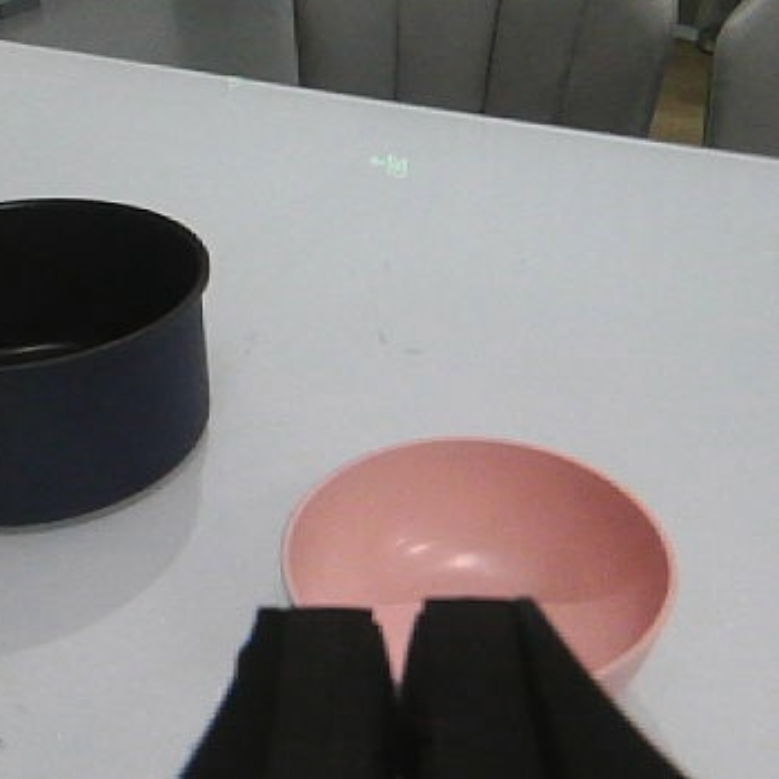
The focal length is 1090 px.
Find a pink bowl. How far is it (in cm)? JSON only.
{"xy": [446, 517], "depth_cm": 43.9}
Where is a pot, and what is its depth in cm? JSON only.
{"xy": [14, 343], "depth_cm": 58.2}
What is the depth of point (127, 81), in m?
1.018
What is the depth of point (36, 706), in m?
0.390
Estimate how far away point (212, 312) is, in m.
0.637
